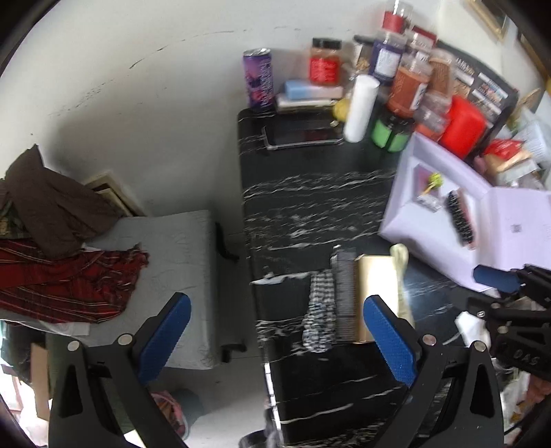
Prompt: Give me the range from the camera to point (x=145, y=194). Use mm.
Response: 632

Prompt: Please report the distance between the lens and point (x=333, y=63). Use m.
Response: 0.301

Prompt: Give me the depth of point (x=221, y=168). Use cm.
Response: 60.0

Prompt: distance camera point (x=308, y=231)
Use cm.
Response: 28.5

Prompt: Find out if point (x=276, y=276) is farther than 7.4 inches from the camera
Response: Yes.

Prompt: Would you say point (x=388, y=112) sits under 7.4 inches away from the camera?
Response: No.

